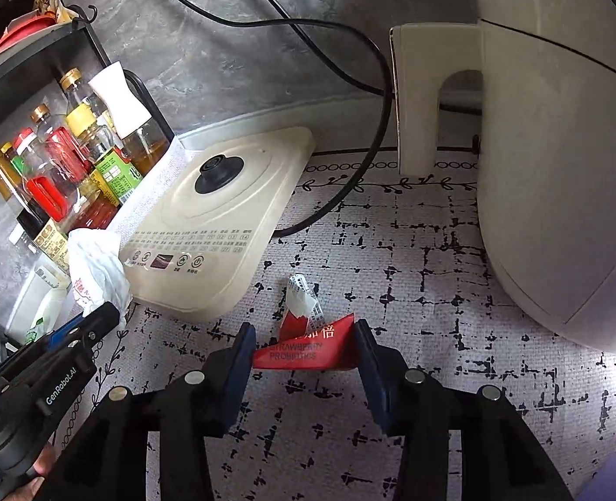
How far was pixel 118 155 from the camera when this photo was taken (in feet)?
0.859

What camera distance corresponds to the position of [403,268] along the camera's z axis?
161 millimetres

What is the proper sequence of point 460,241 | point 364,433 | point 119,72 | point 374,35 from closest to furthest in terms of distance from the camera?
point 364,433, point 460,241, point 374,35, point 119,72

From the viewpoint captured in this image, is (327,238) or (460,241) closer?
(460,241)

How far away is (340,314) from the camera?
0.156 meters

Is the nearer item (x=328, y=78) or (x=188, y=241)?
(x=188, y=241)

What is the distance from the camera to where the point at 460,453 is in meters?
0.084

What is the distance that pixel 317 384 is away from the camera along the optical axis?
0.132 m

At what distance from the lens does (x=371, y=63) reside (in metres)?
0.208

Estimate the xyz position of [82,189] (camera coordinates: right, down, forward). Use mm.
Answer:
(-270, -76, 231)

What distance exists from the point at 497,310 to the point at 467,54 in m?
0.143

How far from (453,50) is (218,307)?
204 millimetres

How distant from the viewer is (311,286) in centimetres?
17.3

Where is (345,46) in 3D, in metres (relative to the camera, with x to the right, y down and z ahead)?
(0.037, -0.195, 0.201)

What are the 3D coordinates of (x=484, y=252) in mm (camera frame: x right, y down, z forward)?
(115, 0, 148)

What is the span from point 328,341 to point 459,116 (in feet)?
0.775

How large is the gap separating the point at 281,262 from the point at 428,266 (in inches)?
4.01

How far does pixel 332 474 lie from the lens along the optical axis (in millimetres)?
97

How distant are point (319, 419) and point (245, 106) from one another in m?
0.321

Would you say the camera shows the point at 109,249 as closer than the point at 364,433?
No

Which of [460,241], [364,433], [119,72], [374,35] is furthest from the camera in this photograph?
[119,72]

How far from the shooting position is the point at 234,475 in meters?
0.105

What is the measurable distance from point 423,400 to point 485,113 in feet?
0.486
